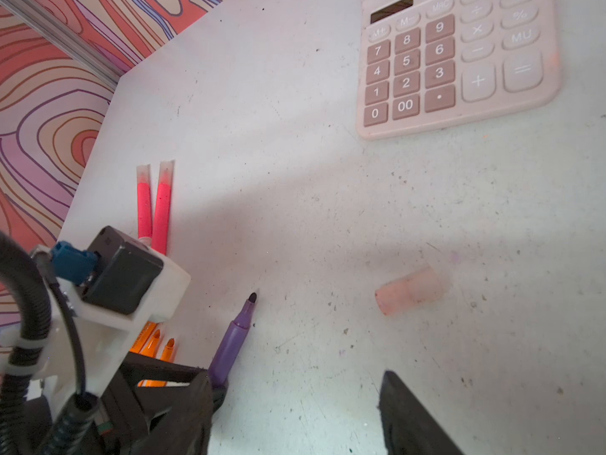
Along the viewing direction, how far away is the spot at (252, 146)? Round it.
approx. 12 inches
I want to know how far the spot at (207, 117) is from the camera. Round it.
approx. 15 inches
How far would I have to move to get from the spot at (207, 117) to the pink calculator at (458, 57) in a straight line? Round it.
approx. 12 inches
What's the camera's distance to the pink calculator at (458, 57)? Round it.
approx. 8 inches
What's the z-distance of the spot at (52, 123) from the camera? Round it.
approx. 23 inches
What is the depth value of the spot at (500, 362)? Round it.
approx. 6 inches
